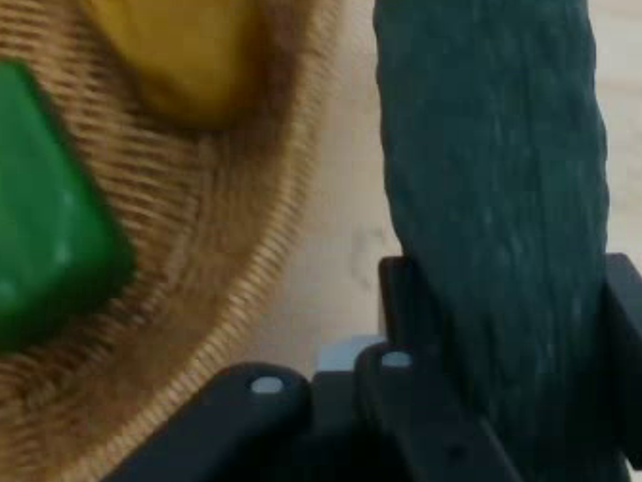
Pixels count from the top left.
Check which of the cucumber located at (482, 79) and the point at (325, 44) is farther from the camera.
The point at (325, 44).

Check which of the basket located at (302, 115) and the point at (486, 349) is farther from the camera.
The basket located at (302, 115).

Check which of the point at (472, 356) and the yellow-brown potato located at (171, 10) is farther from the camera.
The yellow-brown potato located at (171, 10).

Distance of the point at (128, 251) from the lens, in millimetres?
~379 millimetres.

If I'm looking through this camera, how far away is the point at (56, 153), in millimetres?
~356 millimetres.

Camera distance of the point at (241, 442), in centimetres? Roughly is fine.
~13 centimetres.

